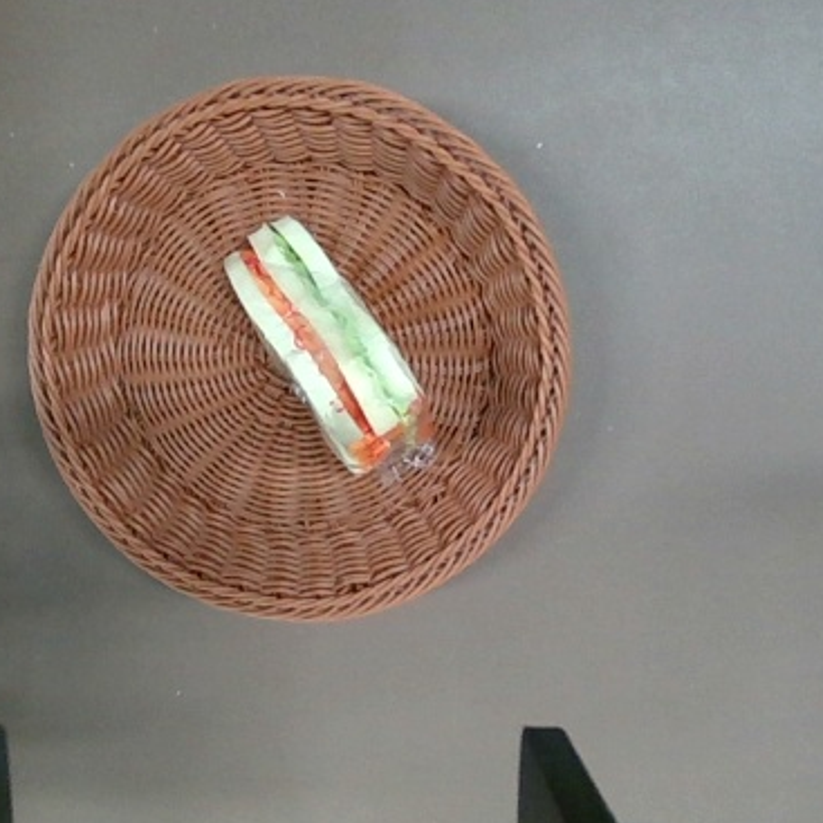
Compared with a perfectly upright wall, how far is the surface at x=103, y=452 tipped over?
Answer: Roughly 33 degrees.
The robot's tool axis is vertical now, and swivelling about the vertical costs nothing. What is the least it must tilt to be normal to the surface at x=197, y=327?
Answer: Roughly 7 degrees.
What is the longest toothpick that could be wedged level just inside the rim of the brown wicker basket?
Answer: Roughly 0.28 metres.
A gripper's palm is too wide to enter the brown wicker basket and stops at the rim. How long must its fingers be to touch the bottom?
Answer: Roughly 0.05 metres.
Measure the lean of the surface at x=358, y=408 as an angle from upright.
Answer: Roughly 64 degrees.
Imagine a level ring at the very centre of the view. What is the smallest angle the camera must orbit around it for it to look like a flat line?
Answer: Roughly 79 degrees.
